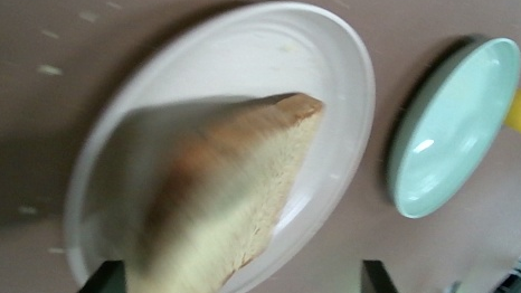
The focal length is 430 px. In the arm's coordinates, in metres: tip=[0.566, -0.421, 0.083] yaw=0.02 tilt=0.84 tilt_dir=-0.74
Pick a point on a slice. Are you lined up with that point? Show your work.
Slice: at (215, 213)
Going straight down, the gripper lands at: (191, 210)
Offset right in the picture ≈ 0.009 m
Offset up in the picture ≈ -0.005 m
Picture right, in the arm's axes = (cos(yaw), sin(yaw)) = (cos(0.02), sin(0.02)) = (1.000, 0.020)
Picture up, in the arm's axes = (-sin(yaw), cos(yaw)) = (-0.020, 1.000)
Move = offset right × picture right + offset up × picture up = 0.009 × (1.000, 0.020) + (-0.005) × (-0.020, 1.000) = (0.009, -0.005) m
Goal = tip + move = (0.566, -0.421) + (0.009, -0.005) = (0.575, -0.426) m
Length of the move = √(0.009² + (-0.005)²) = 0.010 m
Lined up (within 0.02 m)? 0.010 < 0.02, so yes
